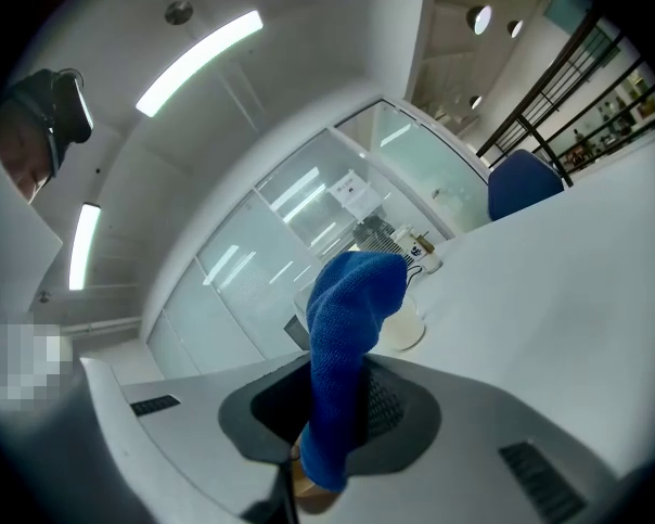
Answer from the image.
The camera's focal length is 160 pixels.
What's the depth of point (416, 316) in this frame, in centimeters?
28.4
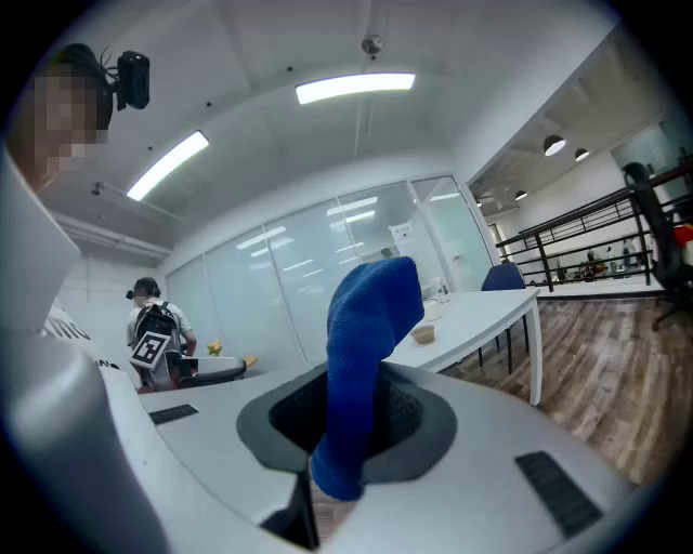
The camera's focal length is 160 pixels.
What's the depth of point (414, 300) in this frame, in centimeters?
9.4
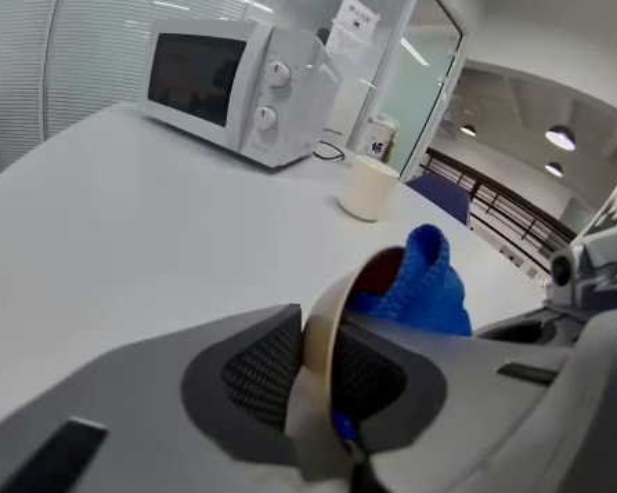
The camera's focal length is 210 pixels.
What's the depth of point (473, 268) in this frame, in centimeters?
34.4
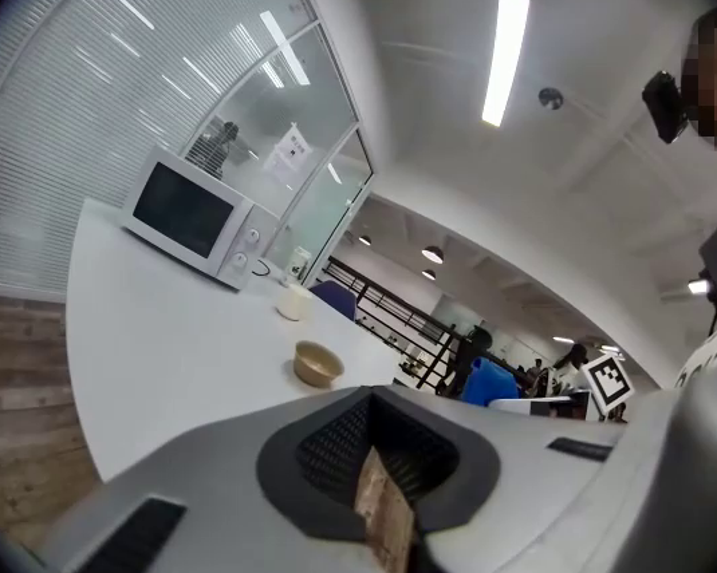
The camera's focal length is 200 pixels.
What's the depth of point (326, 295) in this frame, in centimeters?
152.8
